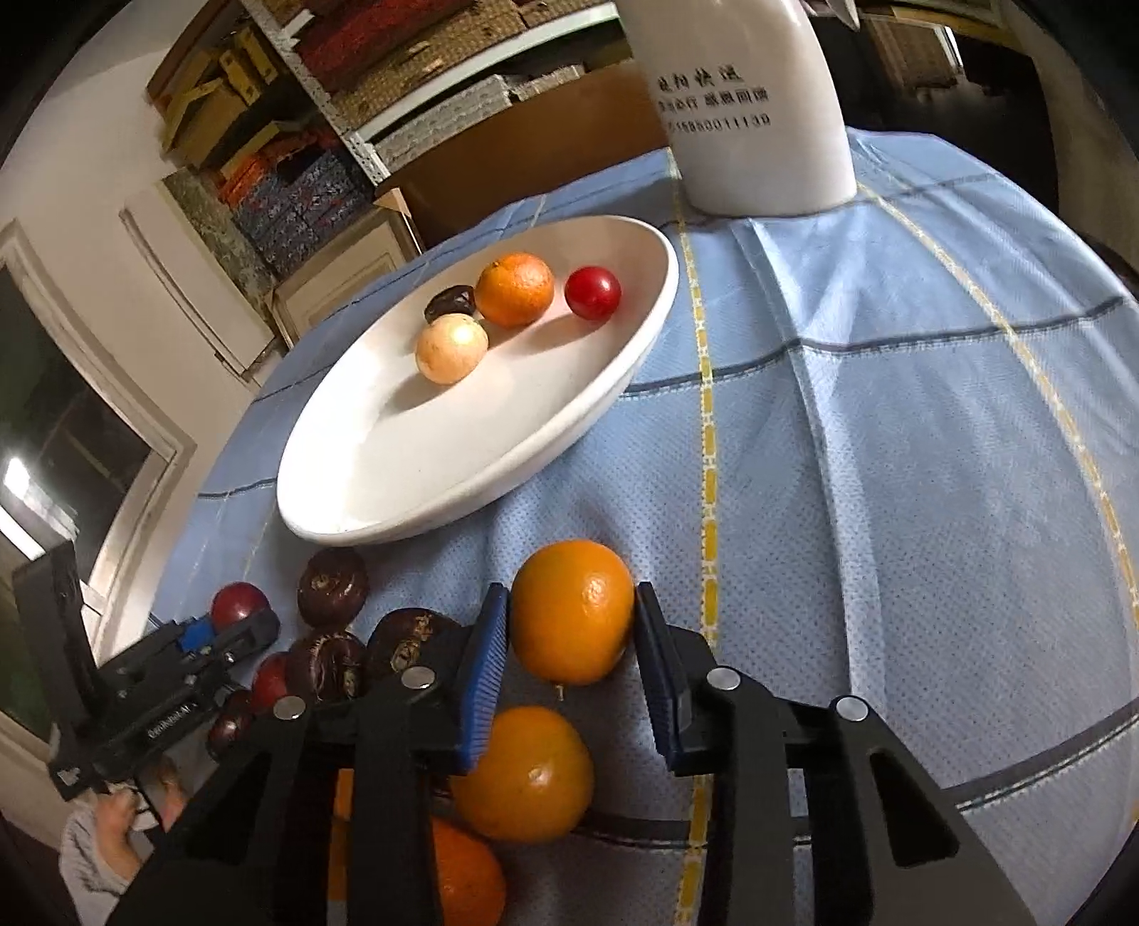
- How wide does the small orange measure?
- about 31 millimetres
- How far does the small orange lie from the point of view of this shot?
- about 105 millimetres
